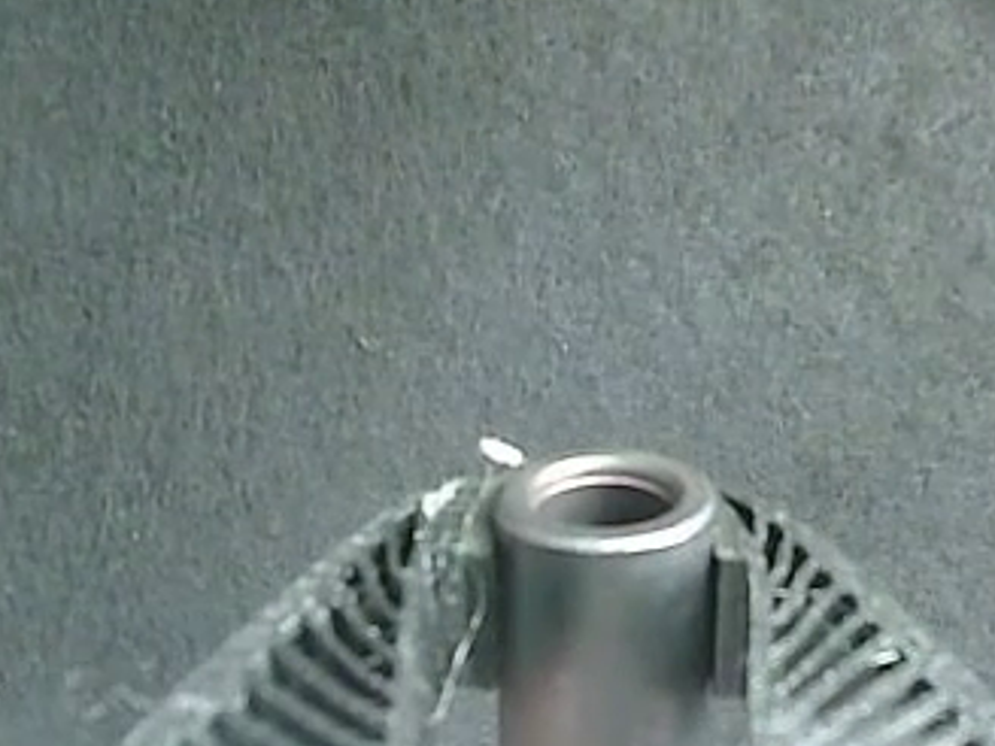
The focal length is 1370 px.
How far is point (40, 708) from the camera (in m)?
0.21
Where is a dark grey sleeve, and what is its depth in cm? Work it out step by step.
Pixel: (599, 689)
Opposite edges: (494, 678), (709, 682)
Apparent size = √((709 − 494)² + (682 − 678)²) = 215 px
Actual size ≈ 1.9 cm
Depth = focal length × actual size / apparent size = 1370 × 1.9 / 215 = 12.1 cm
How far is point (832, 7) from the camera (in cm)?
26.4
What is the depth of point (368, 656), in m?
0.10
